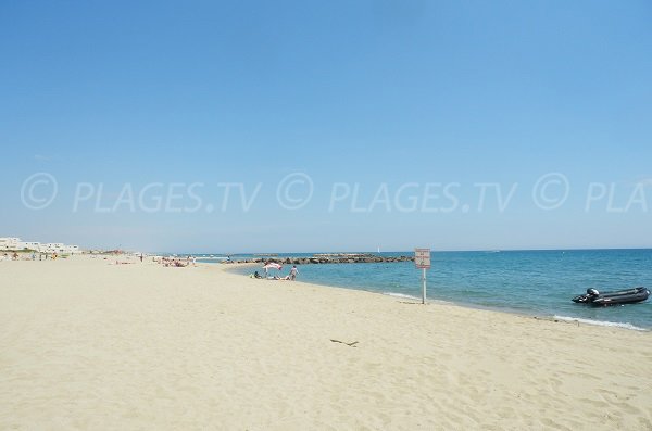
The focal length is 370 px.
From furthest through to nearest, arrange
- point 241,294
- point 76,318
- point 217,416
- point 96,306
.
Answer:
point 241,294
point 96,306
point 76,318
point 217,416

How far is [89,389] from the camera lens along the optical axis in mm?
5910

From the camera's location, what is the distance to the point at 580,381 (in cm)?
709

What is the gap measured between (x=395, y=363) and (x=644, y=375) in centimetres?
521

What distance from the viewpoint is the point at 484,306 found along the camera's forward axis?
19.6 metres

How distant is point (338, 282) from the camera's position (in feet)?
119

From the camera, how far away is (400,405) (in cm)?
582

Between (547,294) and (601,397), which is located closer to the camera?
(601,397)

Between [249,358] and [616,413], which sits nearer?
[616,413]

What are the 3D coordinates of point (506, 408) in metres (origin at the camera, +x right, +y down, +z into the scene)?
(2.82, 3.02, 5.80)

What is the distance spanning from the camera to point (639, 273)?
46938 mm

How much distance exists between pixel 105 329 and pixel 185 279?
17.0m

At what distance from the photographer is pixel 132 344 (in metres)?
8.48

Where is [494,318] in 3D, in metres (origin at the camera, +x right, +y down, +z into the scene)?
(6.59, 4.03, 14.51)

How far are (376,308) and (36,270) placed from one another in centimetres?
3023

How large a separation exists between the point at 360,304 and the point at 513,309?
7.97 m

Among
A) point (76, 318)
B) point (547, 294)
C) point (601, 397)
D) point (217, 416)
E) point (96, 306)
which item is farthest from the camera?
point (547, 294)

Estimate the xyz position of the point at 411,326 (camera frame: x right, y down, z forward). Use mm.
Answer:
(2757, 3582, 12016)

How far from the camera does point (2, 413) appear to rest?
4.96 meters

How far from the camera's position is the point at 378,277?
43.7 meters

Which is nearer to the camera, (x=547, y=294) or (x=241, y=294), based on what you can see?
(x=241, y=294)

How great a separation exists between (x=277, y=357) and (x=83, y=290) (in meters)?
14.0

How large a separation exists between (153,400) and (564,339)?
11.1 m
